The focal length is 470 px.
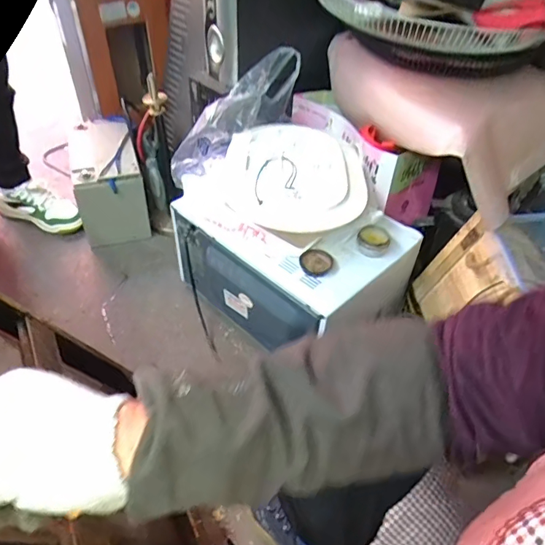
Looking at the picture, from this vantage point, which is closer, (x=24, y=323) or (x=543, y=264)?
(x=24, y=323)

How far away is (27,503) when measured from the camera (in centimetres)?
26.7

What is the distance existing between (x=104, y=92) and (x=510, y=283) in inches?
47.48

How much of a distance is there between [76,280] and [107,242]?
13.4 centimetres

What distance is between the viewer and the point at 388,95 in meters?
0.958

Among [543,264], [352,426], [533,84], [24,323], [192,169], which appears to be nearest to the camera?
[352,426]

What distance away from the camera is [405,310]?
1110 mm

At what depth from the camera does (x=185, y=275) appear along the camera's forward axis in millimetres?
1186

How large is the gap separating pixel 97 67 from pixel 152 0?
23.5cm

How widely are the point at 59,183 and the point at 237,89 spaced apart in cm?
80.0

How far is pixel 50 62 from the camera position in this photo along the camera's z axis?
71.47 inches

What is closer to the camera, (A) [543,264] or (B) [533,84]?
(A) [543,264]

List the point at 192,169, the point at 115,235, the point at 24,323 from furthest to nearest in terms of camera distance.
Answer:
1. the point at 115,235
2. the point at 192,169
3. the point at 24,323

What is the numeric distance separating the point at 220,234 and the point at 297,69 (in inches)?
17.28

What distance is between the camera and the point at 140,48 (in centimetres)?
148.2

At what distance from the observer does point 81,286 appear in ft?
3.979

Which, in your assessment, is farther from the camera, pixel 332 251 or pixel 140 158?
pixel 140 158

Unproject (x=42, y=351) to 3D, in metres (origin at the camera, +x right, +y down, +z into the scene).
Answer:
(-0.318, 0.110, 0.652)

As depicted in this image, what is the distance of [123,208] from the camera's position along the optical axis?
1.250 meters

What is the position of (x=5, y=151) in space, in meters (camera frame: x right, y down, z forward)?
(-0.724, -0.327, 1.278)

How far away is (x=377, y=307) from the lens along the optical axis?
107.1cm

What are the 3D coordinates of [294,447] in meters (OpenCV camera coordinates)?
(0.014, 0.112, 0.303)

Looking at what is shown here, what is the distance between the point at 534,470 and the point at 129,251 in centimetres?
117.9
